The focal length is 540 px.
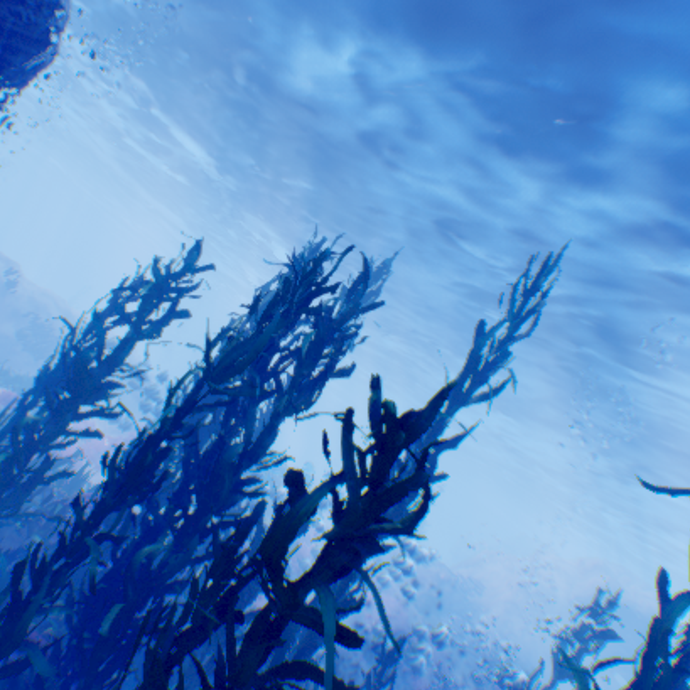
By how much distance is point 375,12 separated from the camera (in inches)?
417

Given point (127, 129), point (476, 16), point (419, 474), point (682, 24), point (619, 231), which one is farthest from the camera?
point (127, 129)

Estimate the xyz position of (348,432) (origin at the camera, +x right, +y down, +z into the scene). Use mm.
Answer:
(2, 523, 3496)

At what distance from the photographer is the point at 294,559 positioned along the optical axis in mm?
22983

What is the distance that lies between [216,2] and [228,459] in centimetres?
1325

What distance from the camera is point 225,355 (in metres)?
4.93

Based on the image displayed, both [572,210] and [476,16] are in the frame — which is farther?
[572,210]

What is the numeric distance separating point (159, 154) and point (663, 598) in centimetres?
3052

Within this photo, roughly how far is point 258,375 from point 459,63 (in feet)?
26.4

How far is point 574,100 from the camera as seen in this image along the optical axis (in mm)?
9928

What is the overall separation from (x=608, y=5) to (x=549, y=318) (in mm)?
11623

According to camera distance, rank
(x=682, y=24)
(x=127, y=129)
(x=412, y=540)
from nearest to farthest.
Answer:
(x=682, y=24)
(x=412, y=540)
(x=127, y=129)

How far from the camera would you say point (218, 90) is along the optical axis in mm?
17815

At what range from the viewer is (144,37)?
17570 millimetres

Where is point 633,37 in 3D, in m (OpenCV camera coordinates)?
(4.42, -4.77, 8.25)

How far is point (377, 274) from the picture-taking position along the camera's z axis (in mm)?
10989

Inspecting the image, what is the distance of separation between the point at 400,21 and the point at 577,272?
826 cm

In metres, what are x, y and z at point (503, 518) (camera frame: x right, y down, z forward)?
(22.73, 24.74, 86.11)

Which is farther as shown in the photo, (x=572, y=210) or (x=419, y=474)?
(x=572, y=210)

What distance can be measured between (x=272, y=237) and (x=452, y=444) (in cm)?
2483

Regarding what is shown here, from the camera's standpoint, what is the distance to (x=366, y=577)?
3.55 metres

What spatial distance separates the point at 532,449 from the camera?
36351 mm

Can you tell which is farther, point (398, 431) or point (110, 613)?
point (110, 613)
